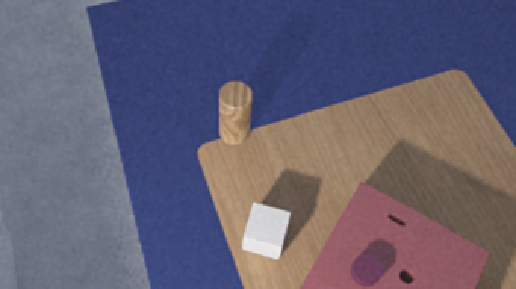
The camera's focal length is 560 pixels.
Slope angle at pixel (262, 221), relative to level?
0 degrees
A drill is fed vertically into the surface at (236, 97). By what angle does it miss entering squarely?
1 degree
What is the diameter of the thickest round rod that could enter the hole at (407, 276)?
1.3 cm
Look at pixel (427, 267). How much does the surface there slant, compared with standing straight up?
90 degrees
